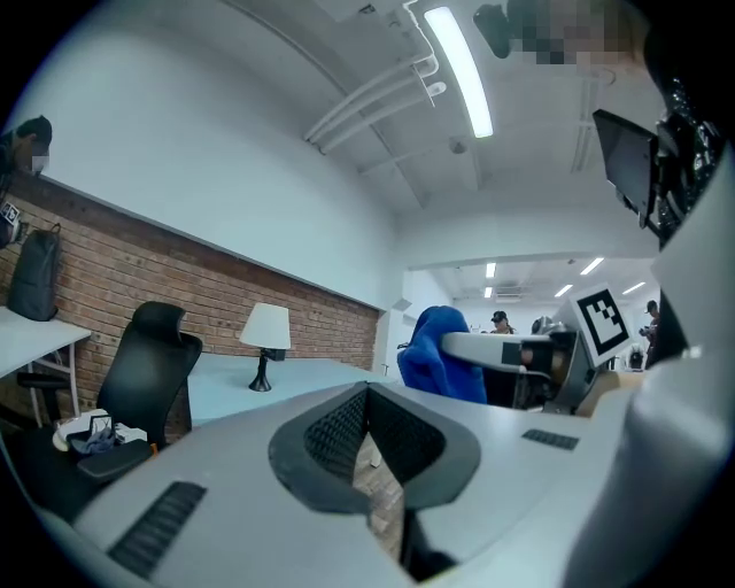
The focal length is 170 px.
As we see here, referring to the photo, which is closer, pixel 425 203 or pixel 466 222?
pixel 466 222

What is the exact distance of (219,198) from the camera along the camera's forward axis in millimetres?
841

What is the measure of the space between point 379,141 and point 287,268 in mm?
1828

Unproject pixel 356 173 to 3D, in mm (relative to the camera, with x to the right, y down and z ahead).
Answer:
(-126, -1626, 2025)

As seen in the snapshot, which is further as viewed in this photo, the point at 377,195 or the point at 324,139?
the point at 377,195

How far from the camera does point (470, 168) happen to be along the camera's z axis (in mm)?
1807

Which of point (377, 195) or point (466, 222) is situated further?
point (377, 195)

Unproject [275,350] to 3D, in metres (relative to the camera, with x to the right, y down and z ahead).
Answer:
(-0.683, 0.414, 1.182)

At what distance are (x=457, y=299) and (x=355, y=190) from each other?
596.6cm

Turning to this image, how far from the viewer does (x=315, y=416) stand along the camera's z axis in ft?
0.227

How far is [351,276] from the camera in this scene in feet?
6.254

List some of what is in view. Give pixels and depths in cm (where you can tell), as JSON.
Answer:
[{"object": "table", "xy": [231, 380], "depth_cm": 62.7}, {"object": "lamp", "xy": [267, 334], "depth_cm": 61.7}, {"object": "cloth", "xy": [442, 357]}]

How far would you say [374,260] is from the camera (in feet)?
7.551

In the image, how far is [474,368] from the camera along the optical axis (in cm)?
15.2

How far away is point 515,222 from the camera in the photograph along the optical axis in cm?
177.0

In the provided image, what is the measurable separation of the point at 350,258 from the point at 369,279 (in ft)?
1.323

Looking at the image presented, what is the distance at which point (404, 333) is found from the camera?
10.211 ft

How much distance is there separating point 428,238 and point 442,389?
8.797ft
